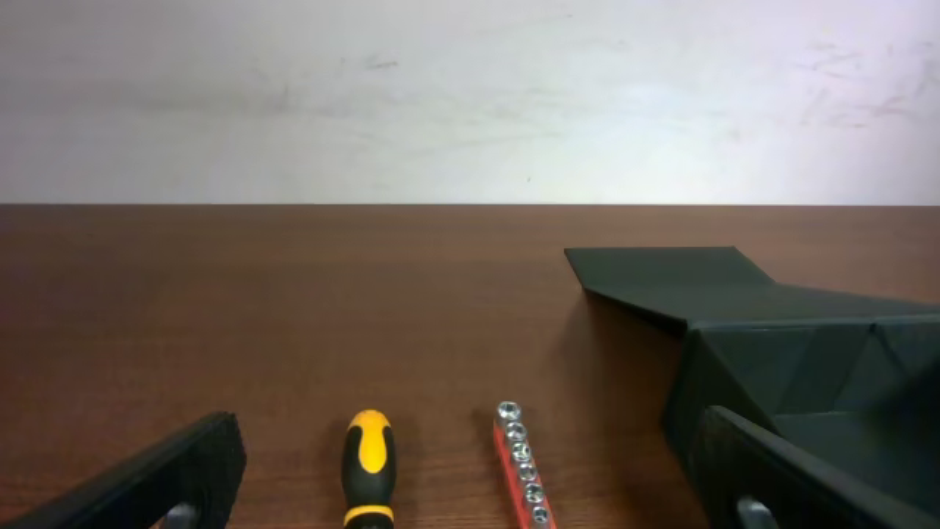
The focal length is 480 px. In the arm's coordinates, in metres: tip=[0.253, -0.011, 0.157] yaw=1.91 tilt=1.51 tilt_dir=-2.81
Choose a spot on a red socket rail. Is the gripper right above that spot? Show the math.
Red socket rail: at (520, 468)
Where the gripper would land: below the image
Error right in the image ≈ 0.034 m
Error up in the image ≈ 0.108 m
Image right, in the arm's axes = (cos(yaw), sin(yaw)) = (cos(1.91), sin(1.91)) = (-0.333, 0.943)
Image up, in the arm's axes = (-sin(yaw), cos(yaw)) = (-0.943, -0.333)
Move = error right * image right + error up * image up = 0.034 * (-0.333, 0.943) + 0.108 * (-0.943, -0.333) = (-0.113, -0.004) m
Goal = tip + move = (0.253, -0.011) + (-0.113, -0.004) = (0.140, -0.015) m
Distance to move = sqrt((-0.113)^2 + (-0.004)^2) = 0.113 m
Lined up (within 0.02 m)? 0.113 >= 0.02, so no
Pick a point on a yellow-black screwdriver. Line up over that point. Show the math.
Yellow-black screwdriver: at (367, 463)
Where the gripper would land: below the image
Error right in the image ≈ -0.049 m
Error up in the image ≈ 0.103 m
Image right, in the arm's axes = (cos(yaw), sin(yaw)) = (cos(1.91), sin(1.91)) = (-0.333, 0.943)
Image up, in the arm's axes = (-sin(yaw), cos(yaw)) = (-0.943, -0.333)
Move = error right * image right + error up * image up = -0.049 * (-0.333, 0.943) + 0.103 * (-0.943, -0.333) = (-0.081, -0.081) m
Goal = tip + move = (0.253, -0.011) + (-0.081, -0.081) = (0.172, -0.092) m
Distance to move = sqrt((-0.081)^2 + (-0.081)^2) = 0.115 m
Lined up to begin with (within 0.02 m)? 0.115 >= 0.02, so no
